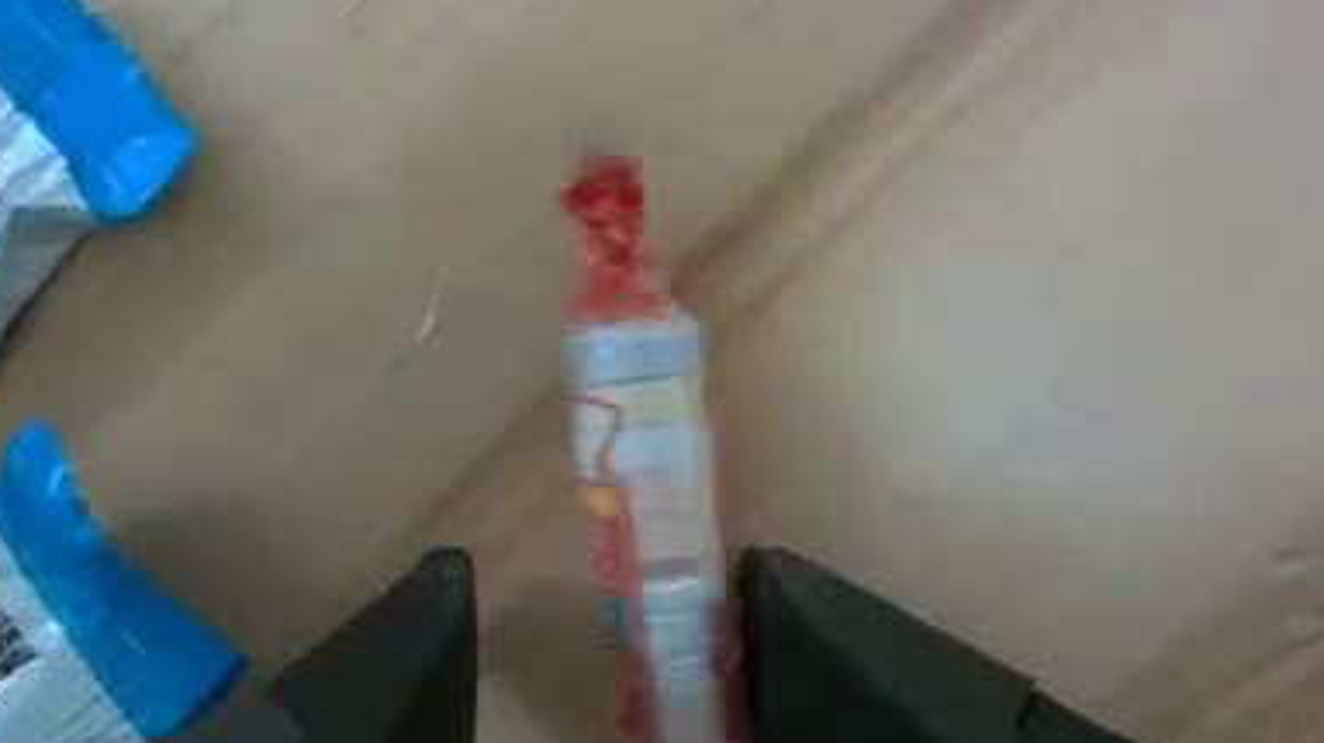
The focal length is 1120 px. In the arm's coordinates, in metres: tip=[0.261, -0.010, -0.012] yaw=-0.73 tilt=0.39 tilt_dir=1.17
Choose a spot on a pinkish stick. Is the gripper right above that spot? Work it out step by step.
Pinkish stick: at (648, 547)
Spot straight below the gripper: (618, 595)
Gap right in the picture ≈ 0.003 m
Gap up in the picture ≈ 0.007 m
Picture right, in the arm's axes = (cos(yaw), sin(yaw)) = (cos(-0.73), sin(-0.73)) = (0.745, -0.667)
Picture up, in the arm's axes = (-sin(yaw), cos(yaw)) = (0.667, 0.745)
Move = gap right × picture right + gap up × picture up = 0.003 × (0.745, -0.667) + 0.007 × (0.667, 0.745) = (0.007, 0.003) m
New position = tip + move = (0.261, -0.010) + (0.007, 0.003) = (0.268, -0.007) m
Length of the move = √(0.007² + 0.003²) = 0.008 m
Lined up (within 0.02 m)? 0.008 < 0.02, so yes
